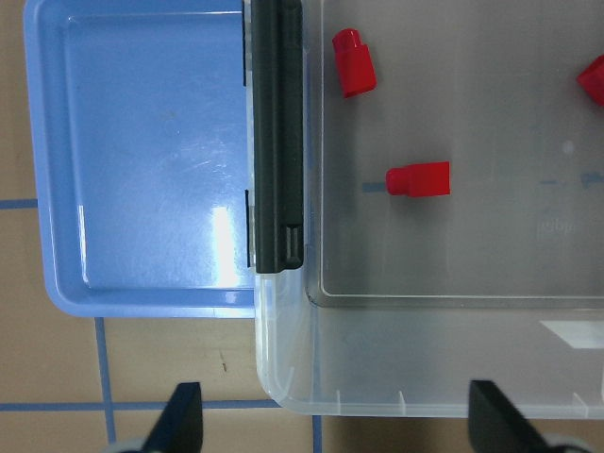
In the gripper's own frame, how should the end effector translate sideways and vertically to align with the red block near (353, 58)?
1.3 in to the right, then 7.4 in up.

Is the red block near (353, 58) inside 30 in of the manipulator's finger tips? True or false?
True.

